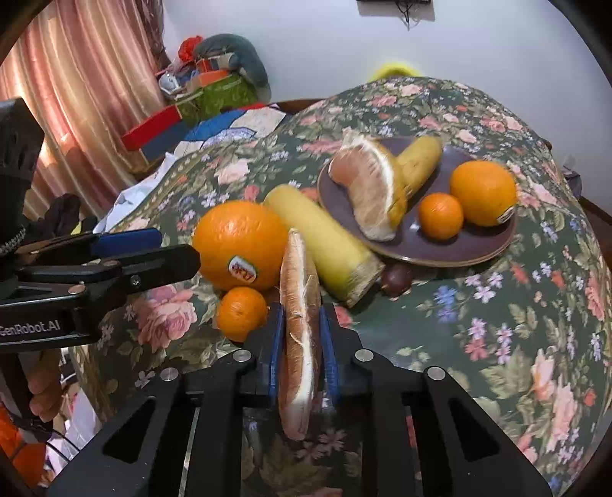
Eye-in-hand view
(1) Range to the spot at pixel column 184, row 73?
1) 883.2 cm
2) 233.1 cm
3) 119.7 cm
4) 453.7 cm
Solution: 3
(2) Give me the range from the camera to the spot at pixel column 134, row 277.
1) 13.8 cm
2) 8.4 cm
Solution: 2
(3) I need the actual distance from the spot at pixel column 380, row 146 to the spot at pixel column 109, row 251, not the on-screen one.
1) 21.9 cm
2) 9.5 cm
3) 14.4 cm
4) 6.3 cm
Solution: 1
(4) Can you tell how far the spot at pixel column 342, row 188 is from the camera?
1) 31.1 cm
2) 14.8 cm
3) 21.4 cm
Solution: 3
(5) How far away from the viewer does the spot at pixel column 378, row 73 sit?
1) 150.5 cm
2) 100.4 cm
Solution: 2
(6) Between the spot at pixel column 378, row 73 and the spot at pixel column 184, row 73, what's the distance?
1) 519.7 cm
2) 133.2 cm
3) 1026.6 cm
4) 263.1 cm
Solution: 2
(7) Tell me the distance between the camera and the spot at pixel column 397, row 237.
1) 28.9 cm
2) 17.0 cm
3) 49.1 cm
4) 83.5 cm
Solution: 2
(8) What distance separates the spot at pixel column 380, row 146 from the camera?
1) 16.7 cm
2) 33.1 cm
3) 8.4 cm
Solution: 1
